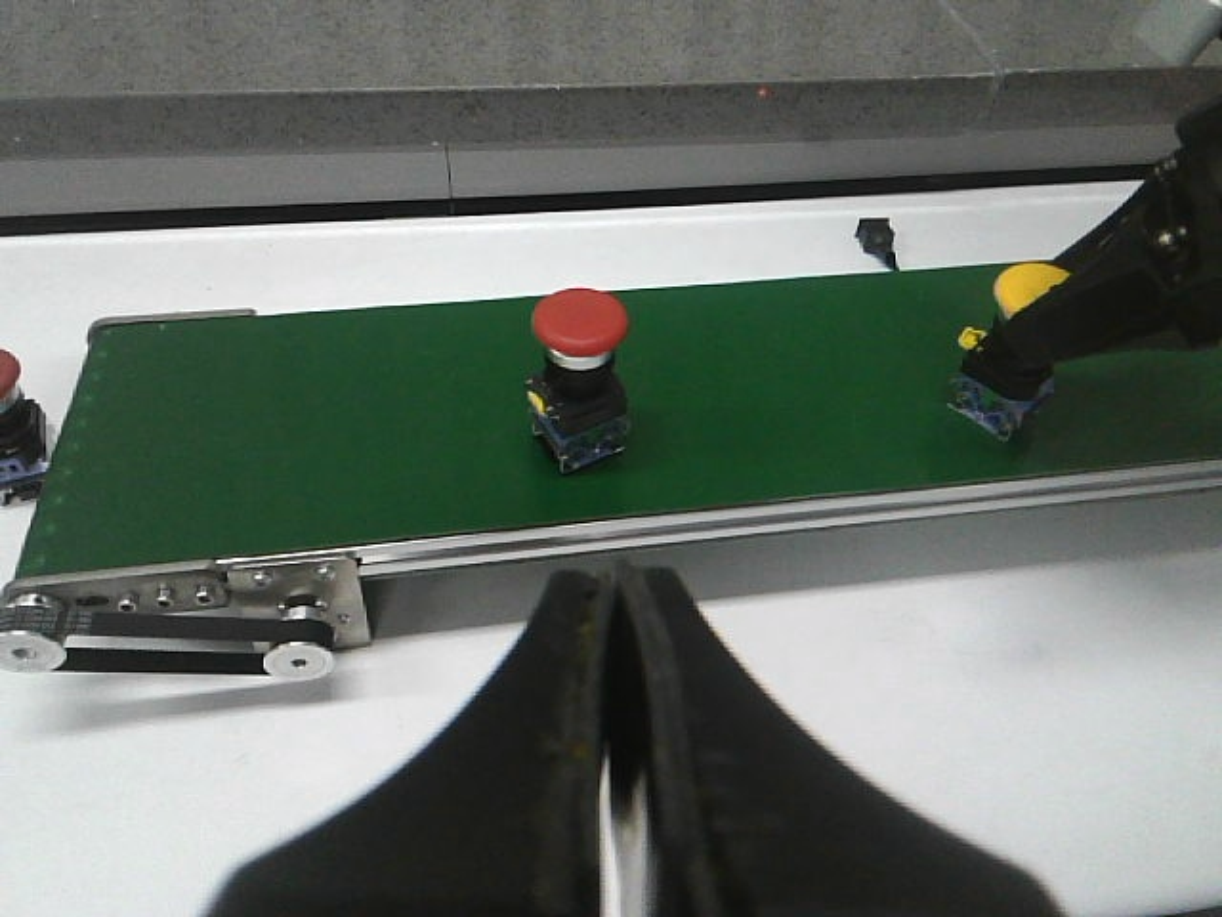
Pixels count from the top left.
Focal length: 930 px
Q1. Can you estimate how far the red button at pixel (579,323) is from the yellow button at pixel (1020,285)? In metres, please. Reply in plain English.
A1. The estimated distance from the red button at pixel (579,323) to the yellow button at pixel (1020,285) is 0.185 m.

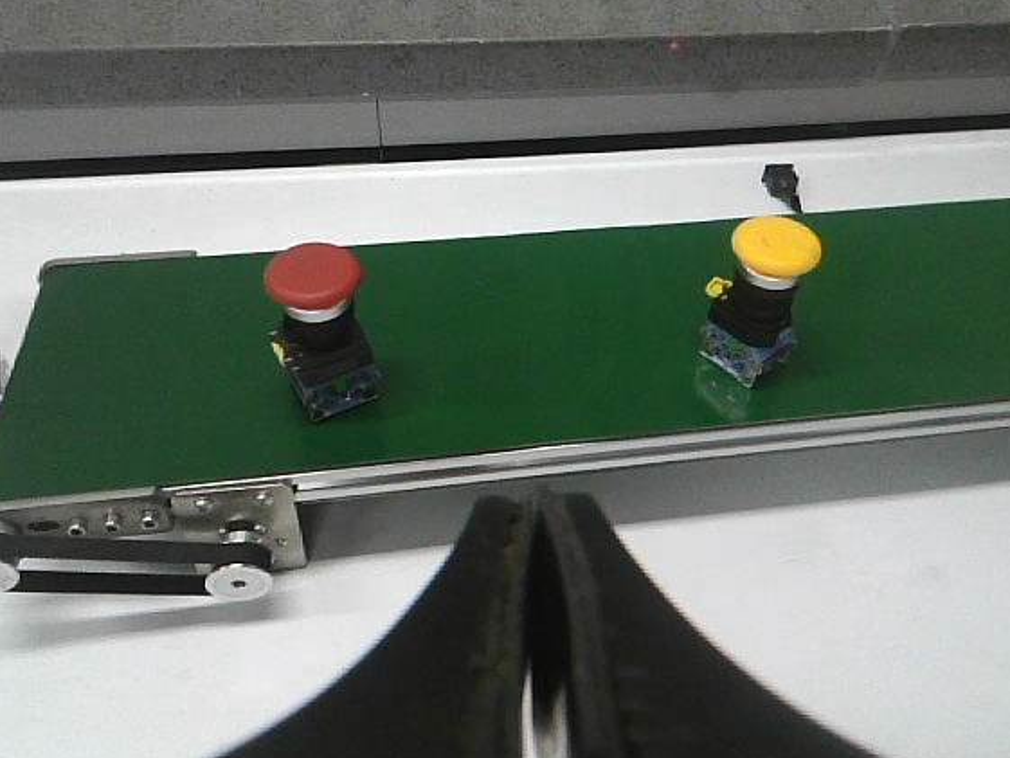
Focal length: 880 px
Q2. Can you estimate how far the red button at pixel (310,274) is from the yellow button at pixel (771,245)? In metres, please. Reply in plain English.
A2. The estimated distance from the red button at pixel (310,274) to the yellow button at pixel (771,245) is 0.194 m.

